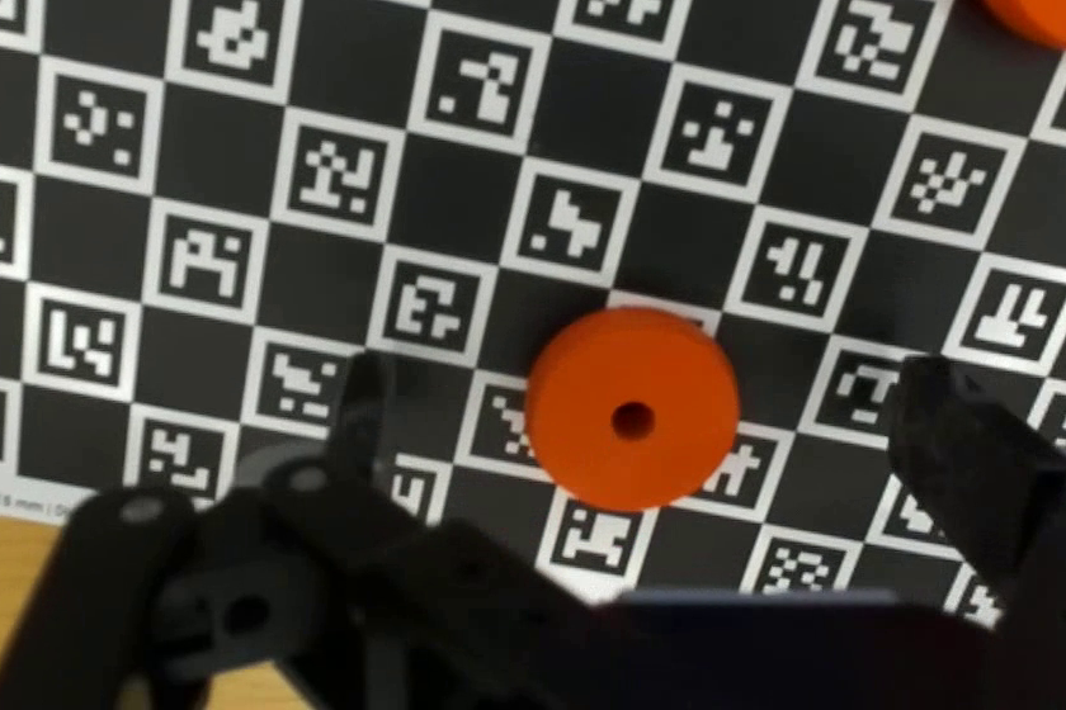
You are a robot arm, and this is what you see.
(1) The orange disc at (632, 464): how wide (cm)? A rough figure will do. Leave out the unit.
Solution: 4
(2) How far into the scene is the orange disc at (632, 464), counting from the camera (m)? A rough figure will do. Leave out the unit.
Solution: 0.16
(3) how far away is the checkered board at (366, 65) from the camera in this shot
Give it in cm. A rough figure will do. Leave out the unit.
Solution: 15
